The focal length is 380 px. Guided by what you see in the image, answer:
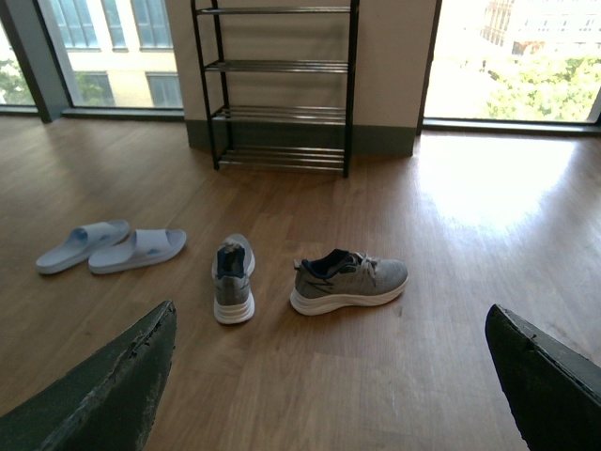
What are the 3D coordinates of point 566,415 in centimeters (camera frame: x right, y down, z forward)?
(5.2, 3.6, 7.3)

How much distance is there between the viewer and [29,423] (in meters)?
0.06

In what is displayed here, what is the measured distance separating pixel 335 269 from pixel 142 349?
25.53 inches

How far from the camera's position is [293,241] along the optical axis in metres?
1.00

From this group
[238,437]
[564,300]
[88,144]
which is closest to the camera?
[238,437]

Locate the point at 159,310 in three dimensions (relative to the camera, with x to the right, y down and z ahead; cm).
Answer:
(-3.4, 1.9, 8.9)

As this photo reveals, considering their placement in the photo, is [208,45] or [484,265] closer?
[484,265]

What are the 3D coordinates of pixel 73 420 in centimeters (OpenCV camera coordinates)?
(-3.7, 3.1, 6.1)

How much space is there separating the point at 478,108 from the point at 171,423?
181.8 centimetres

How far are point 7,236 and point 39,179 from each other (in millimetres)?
368

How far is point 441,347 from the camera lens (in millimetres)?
711

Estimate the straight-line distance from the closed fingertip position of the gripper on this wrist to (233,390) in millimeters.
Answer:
609

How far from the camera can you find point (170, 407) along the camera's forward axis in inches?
24.10

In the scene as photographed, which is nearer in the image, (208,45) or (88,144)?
(208,45)

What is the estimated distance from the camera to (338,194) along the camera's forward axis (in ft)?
4.06

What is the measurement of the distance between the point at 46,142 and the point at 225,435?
5.295ft

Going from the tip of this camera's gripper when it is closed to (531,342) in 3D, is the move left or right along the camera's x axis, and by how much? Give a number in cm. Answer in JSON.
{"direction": "right", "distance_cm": 4.4}

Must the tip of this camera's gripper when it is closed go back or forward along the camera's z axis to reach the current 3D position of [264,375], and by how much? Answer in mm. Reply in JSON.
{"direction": "forward", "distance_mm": 565}

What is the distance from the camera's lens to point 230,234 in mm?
1038

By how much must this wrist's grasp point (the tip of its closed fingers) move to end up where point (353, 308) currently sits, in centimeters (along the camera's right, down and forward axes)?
(10.5, 14.6, 70.1)

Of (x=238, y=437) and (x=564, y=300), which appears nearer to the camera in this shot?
(x=238, y=437)

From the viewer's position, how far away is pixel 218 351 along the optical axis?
0.71 m

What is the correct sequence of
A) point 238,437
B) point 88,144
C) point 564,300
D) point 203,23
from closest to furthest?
point 238,437 → point 564,300 → point 203,23 → point 88,144

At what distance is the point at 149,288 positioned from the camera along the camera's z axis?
856 mm

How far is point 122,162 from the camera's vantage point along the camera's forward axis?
1.45m

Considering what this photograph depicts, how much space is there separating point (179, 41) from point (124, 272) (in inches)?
33.60

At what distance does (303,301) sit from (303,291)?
0.02m
